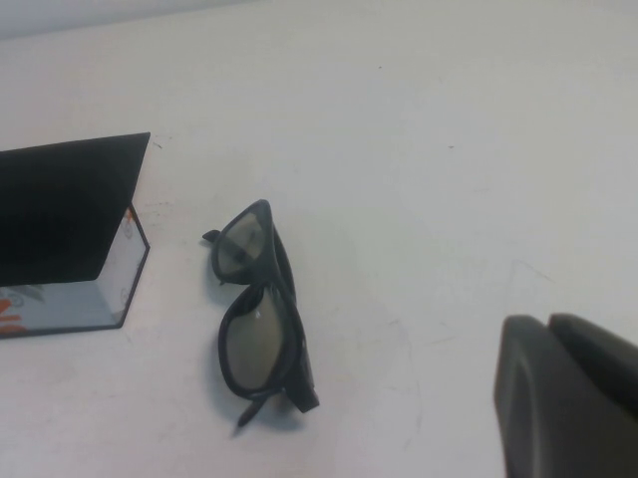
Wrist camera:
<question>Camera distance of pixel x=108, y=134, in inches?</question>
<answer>20.4 in</answer>
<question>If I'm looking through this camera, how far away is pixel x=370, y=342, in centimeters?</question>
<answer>31.1 cm</answer>
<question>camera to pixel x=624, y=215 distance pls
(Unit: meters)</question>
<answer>0.356 m</answer>
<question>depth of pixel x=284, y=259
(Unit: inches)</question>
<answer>14.2 in</answer>
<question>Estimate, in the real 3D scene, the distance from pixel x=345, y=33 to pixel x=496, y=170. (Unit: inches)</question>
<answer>11.1 in</answer>
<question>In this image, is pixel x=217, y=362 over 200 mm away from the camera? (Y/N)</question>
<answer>Y</answer>
